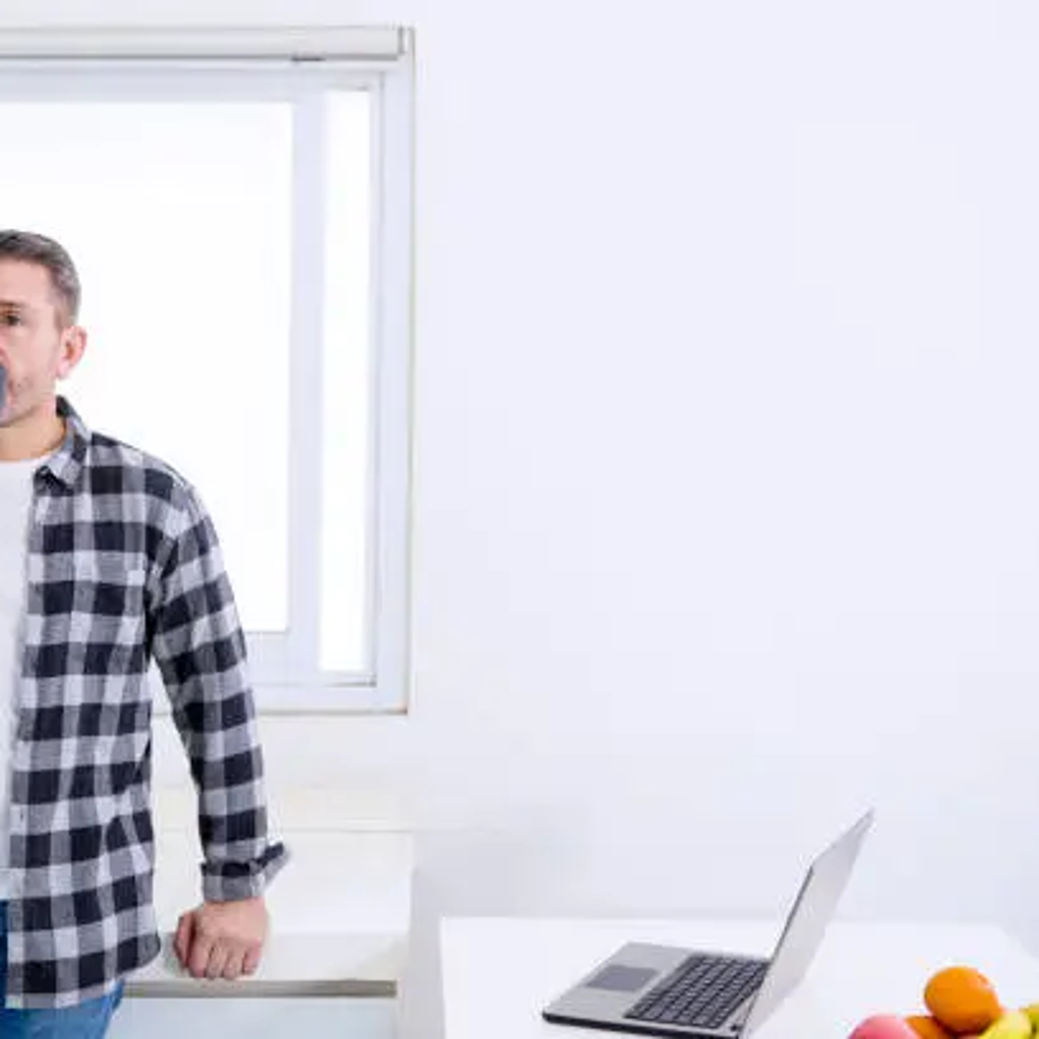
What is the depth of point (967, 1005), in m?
1.565
